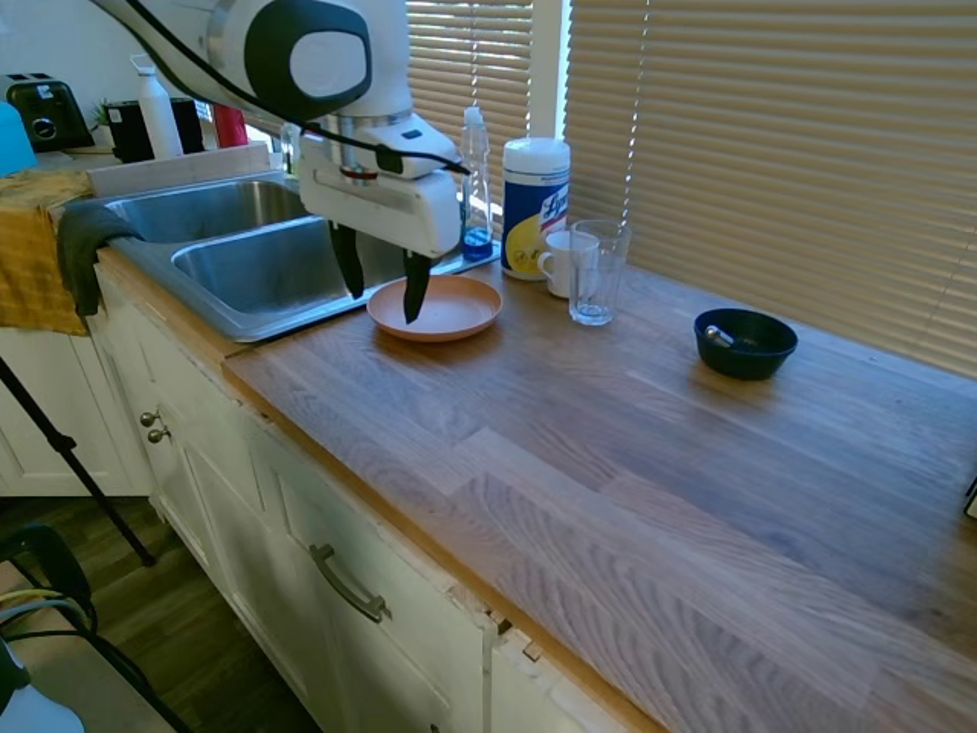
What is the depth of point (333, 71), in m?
0.462
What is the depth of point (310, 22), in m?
0.434
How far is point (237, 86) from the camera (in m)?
0.457
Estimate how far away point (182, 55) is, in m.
0.478
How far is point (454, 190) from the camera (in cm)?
56.9
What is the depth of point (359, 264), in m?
0.694
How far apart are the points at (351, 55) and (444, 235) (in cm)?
17.0
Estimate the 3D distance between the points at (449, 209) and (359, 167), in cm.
9.1
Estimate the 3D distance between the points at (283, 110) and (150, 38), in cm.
12.9
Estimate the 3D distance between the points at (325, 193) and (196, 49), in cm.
18.9
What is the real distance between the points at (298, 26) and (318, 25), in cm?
1.5
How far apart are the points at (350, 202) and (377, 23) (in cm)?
17.5
